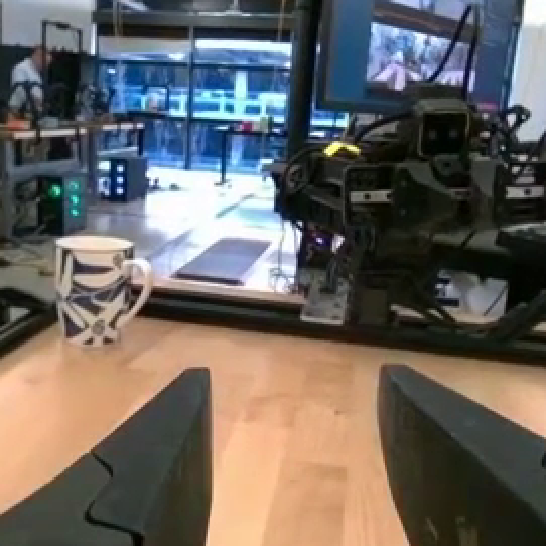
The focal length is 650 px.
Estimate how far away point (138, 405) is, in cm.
55.7
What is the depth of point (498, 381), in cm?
65.7
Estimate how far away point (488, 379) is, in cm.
66.2
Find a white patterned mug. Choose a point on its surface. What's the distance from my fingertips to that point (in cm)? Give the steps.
Where the fingertips would meet: pixel (291, 386), depth ~ 11.0 cm
White patterned mug: pixel (97, 264), depth ~ 65.8 cm
Forward = object depth - fingertip depth = 65.8 - 11.0 = 54.8 cm
Right of the fingertips ~ -14.4 cm
Down from the fingertips ~ -2.7 cm
Total distance = sqrt(forward**2 + right**2 + down**2) = sqrt(54.8**2 + (-14.4)**2 + (-2.7)**2) = 56.7 cm
